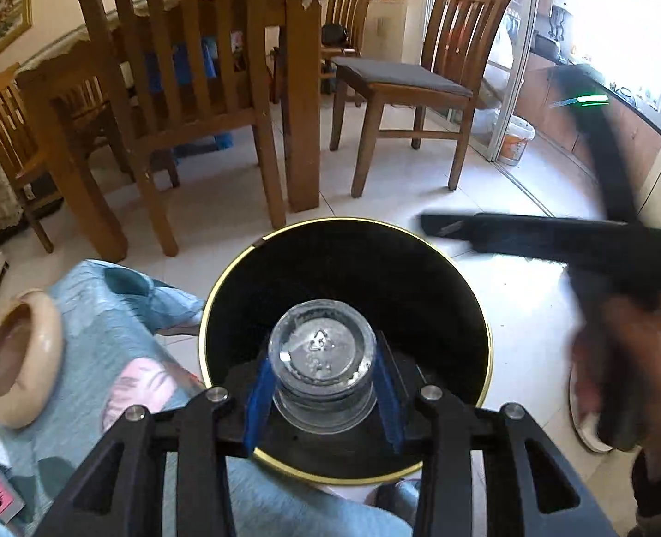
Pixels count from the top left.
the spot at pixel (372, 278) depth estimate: 31.7 centimeters
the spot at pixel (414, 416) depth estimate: 6.9 centimeters
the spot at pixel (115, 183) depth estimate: 111.0 centimeters
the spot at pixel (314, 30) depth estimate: 51.4 centimeters
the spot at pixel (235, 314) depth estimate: 24.1 centimeters
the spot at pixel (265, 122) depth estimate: 63.8 centimeters
